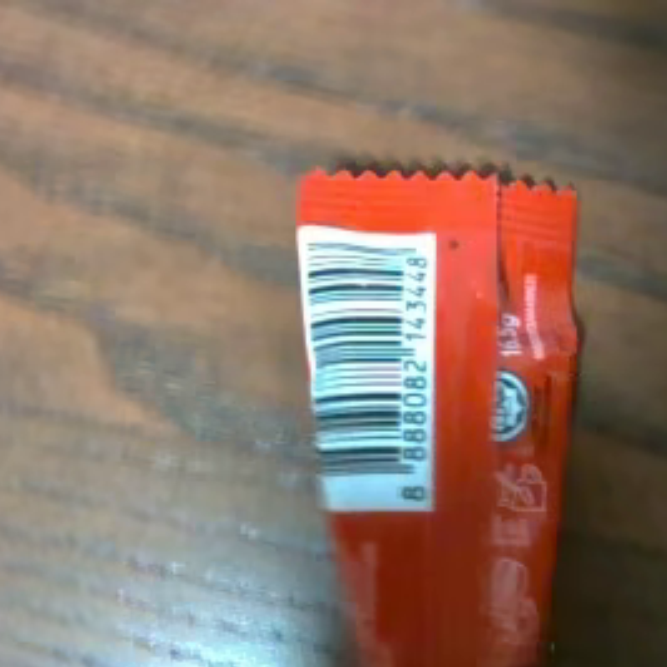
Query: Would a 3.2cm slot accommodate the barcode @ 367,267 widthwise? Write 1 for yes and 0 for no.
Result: 1
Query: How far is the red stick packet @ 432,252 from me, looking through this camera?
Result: About 9.6cm
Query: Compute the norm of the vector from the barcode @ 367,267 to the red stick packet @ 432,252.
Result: About 0.8cm
